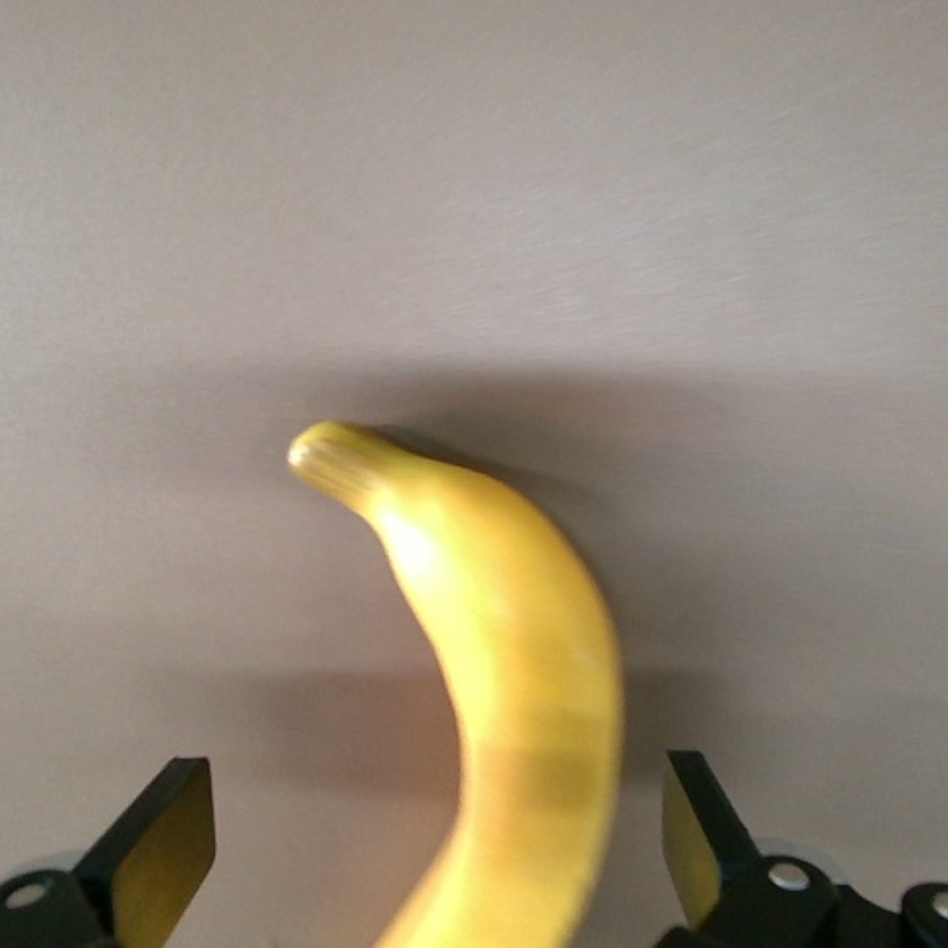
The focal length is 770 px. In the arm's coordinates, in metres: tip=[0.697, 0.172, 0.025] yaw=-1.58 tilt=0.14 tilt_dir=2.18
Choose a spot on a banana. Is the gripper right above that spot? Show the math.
Banana: pixel (514, 672)
Spot straight below the gripper: (450, 747)
Gap right in the image ~ 0.015 m
Gap up in the image ~ 0.020 m
Image right, in the arm's axes = (cos(yaw), sin(yaw)) = (cos(-1.58), sin(-1.58)) = (-0.009, -1.000)
Image up, in the arm's axes = (-sin(yaw), cos(yaw)) = (1.000, -0.009)
Move = gap right * image right + gap up * image up = 0.015 * (-0.009, -1.000) + 0.020 * (1.000, -0.009) = (0.020, -0.015) m
Goal = tip + move = (0.697, 0.172) + (0.020, -0.015) = (0.717, 0.157) m
Length of the move = sqrt(0.020**2 + (-0.015)**2) = 0.025 m
Lined up (within 0.02 m)? 0.025 >= 0.02, so no
